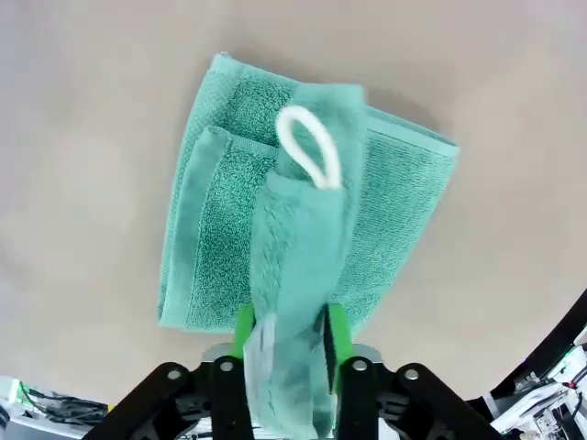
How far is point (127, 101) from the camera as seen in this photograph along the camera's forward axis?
159mm

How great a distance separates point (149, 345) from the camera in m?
0.272

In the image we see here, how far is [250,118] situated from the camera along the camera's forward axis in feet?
0.551

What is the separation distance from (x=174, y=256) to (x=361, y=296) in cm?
13.1

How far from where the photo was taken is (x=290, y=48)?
0.526 feet

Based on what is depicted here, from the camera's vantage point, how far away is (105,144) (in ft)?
0.555

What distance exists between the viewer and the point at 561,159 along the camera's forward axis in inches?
9.43

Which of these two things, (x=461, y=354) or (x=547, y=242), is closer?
(x=547, y=242)

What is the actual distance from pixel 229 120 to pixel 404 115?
0.107 meters

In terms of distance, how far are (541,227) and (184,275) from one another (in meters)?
0.345

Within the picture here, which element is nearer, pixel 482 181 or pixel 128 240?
pixel 128 240

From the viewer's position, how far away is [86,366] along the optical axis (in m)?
0.280

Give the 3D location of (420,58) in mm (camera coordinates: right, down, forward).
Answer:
(76, -102, 174)

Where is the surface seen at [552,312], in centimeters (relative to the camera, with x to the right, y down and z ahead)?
(42.7, 14.0, 42.1)

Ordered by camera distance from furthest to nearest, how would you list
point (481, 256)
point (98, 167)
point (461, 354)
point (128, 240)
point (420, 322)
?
point (461, 354) → point (420, 322) → point (481, 256) → point (128, 240) → point (98, 167)

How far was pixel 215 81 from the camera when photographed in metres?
0.154

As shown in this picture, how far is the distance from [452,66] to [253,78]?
0.126m

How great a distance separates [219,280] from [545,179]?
298mm

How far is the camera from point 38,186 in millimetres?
172

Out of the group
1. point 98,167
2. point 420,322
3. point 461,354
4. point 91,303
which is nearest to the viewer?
point 98,167

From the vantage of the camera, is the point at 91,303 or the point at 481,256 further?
the point at 481,256

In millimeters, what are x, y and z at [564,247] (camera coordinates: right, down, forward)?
(339, 24, 319)

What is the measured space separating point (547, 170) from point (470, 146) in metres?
0.109
